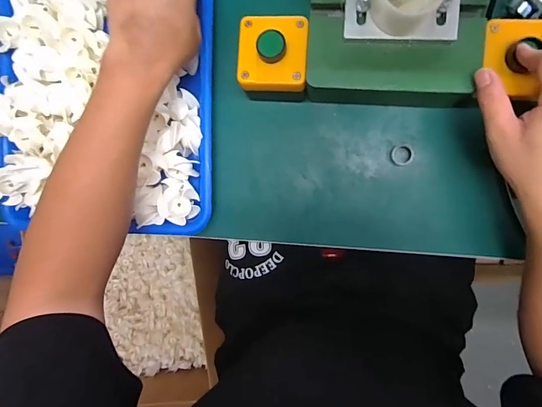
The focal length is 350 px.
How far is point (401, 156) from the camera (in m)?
0.382
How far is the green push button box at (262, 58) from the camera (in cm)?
36.9
